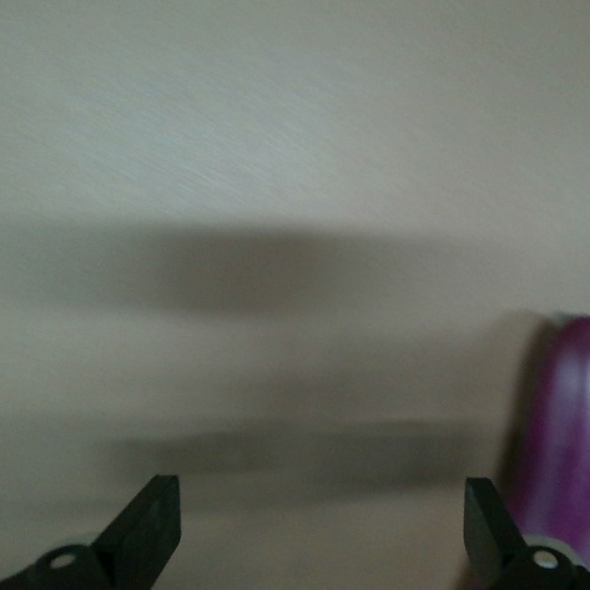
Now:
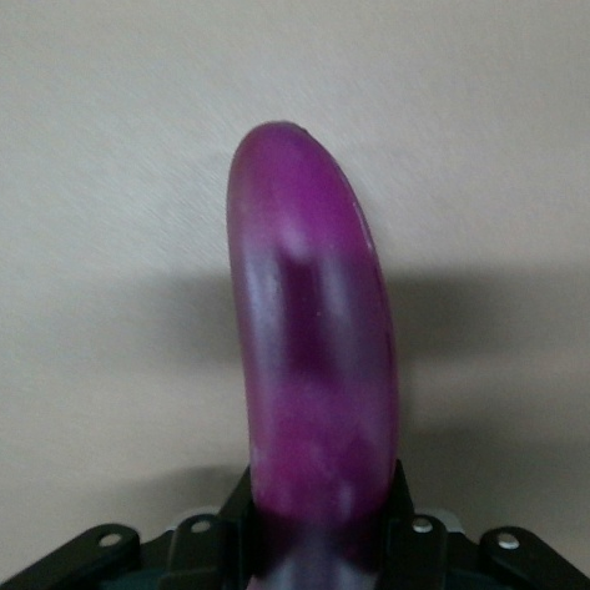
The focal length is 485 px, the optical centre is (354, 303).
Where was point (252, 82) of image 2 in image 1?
[513, 235]
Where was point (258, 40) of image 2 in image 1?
[524, 205]
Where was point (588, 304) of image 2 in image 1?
out of view
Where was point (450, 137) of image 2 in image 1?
out of view
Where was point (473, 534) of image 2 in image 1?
[573, 562]
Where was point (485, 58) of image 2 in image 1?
out of view
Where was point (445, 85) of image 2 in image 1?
out of view
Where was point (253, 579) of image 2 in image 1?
moved
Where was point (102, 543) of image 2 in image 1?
on the gripper
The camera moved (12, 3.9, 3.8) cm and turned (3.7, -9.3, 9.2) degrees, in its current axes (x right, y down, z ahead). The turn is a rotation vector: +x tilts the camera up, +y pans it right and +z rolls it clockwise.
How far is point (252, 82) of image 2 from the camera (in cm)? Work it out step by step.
In image 1: (513, 235)
Lens distortion: small
Corrected for the turn = (513, 235) rotated by (-3.7, 9.3, -9.2) degrees = (592, 231)
Parallax in x = 592 − 252 = 340 px
Pixels from centre = 592 − 354 = 238 px
Depth = (focal length × move right − pixels from centre × move ahead) ÷ parallax = (485 × 12 − 238 × 3.8) ÷ 340 = (5820 − 904.4) ÷ 340 = 4915.6 ÷ 340 = 14.5 cm
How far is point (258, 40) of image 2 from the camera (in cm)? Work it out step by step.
In image 1: (524, 205)
Lens distortion: small
Corrected for the turn = (524, 205) rotated by (-3.7, 9.3, -9.2) degrees = (598, 198)
Parallax in x = 598 − 258 = 340 px
Pixels from centre = 598 − 354 = 244 px
Depth = (focal length × move right − pixels from centre × move ahead) ÷ parallax = (485 × 12 − 244 × 3.8) ÷ 340 = (5820 − 927.2) ÷ 340 = 4892.8 ÷ 340 = 14.4 cm
